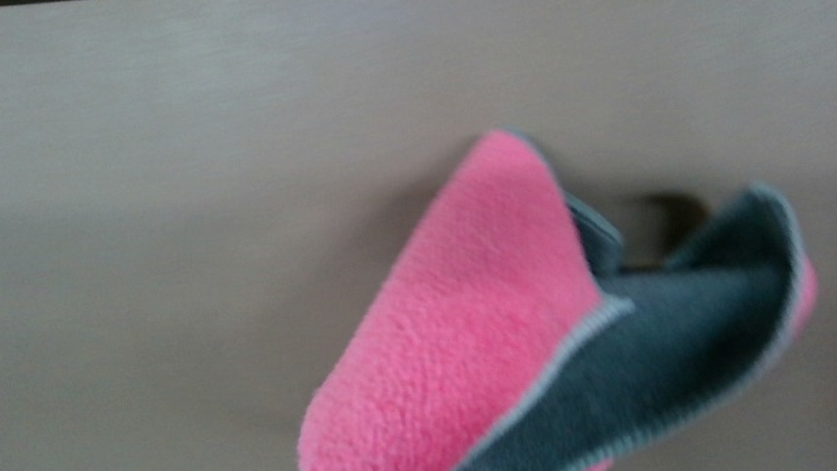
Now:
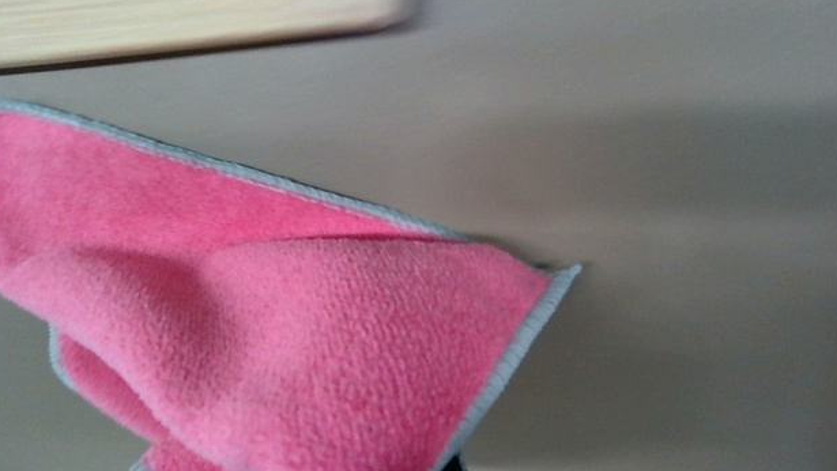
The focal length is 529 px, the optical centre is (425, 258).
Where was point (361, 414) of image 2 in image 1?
moved
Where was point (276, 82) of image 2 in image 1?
[309, 13]
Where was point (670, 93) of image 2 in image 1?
[673, 18]
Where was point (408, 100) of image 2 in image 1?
[440, 28]
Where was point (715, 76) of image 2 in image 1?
[710, 3]
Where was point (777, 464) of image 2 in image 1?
[778, 365]
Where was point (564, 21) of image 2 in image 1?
out of view
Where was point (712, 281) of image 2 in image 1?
[715, 191]
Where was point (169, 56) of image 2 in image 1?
out of view
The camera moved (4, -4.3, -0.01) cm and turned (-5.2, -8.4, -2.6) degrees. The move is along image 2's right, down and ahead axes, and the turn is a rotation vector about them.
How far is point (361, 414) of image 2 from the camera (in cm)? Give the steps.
In image 1: it moved, so can't triangulate
Depth ≈ 11.1 cm
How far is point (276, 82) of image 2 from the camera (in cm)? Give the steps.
In image 1: (309, 13)
Lens distortion: small
With the camera's turn undone = (309, 13) rotated by (5.2, 8.4, 2.6) degrees = (397, -46)
Shift in y = -46 − 82 = -128 px
Pixels from centre = -46 − 258 = -304 px
Depth = (focal length × move down − pixels from centre × move ahead) / shift = (529 × (-4.3) − (-304) × (-0.01)) / (-128) = (-2274.7 − 3.04) / (-128) = -2277.74 / (-128) = 17.8 cm
